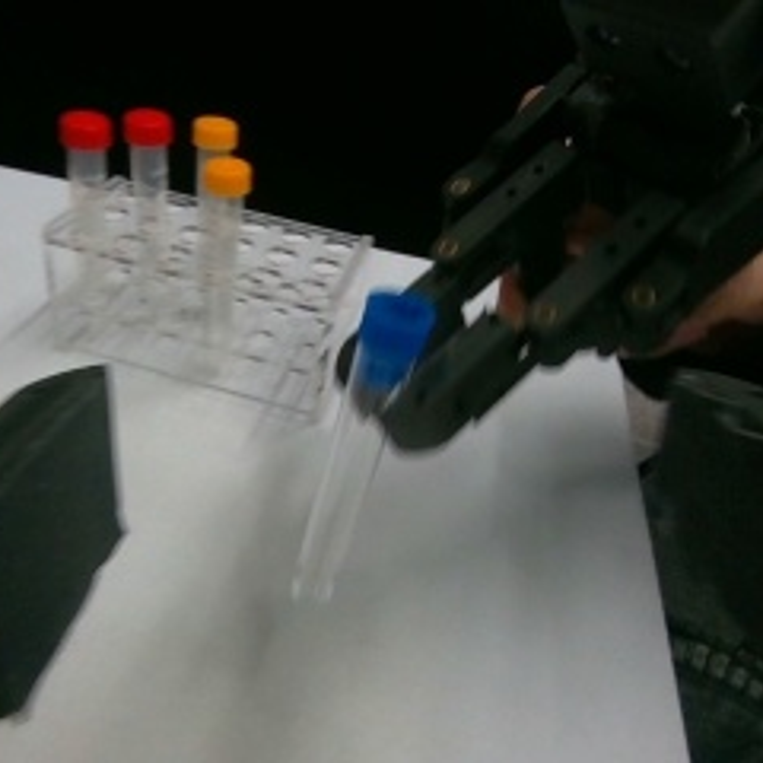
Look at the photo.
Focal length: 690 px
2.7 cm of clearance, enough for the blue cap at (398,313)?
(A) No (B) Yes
B
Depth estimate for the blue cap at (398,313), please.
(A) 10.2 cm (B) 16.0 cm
B
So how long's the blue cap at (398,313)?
2.2 cm
